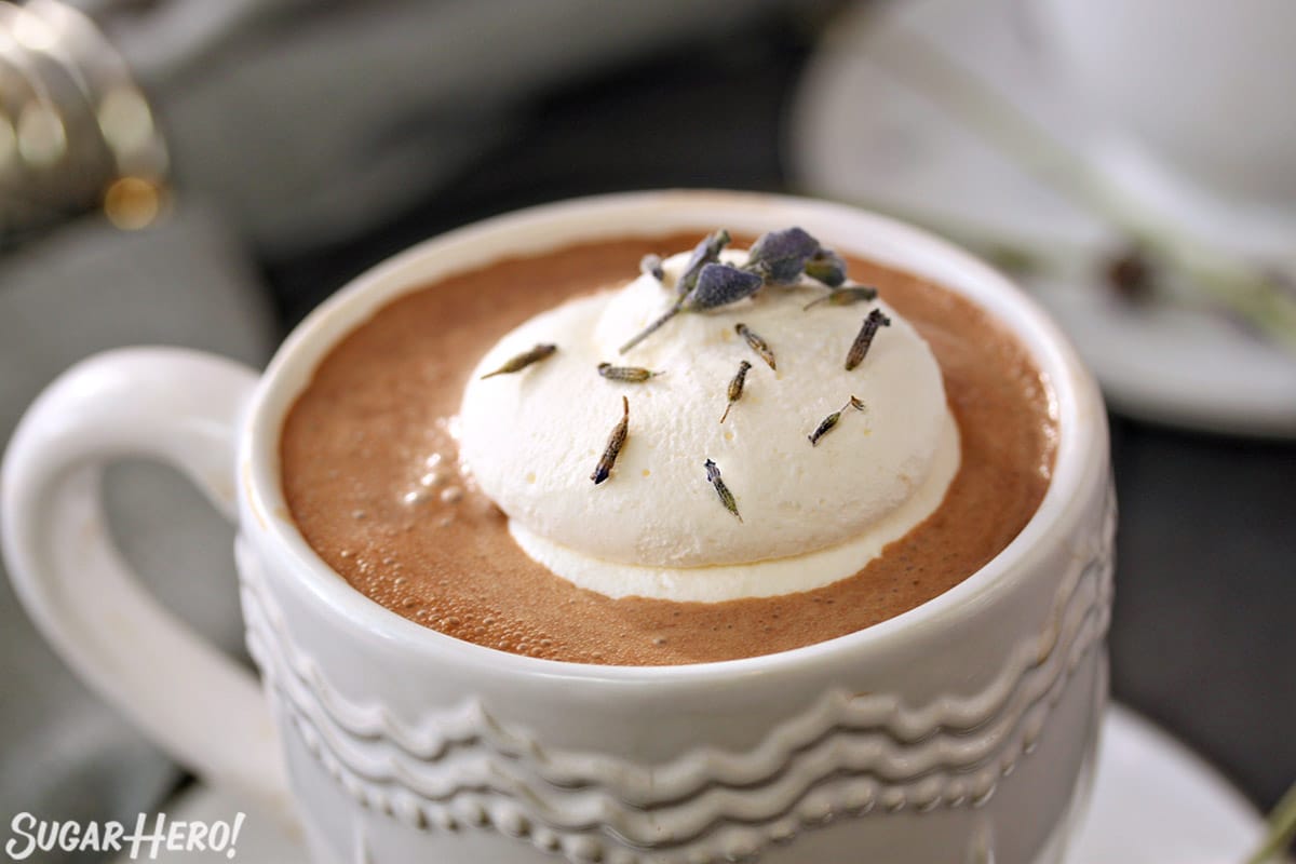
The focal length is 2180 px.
[request] Which would measure longer end to end, the whipped cream dollop or the hot chocolate?
[reply] the hot chocolate
[request] So how far is the hot chocolate @ 530,609 from the whipped cream dollop @ 686,433?
[reply] 0.024 metres
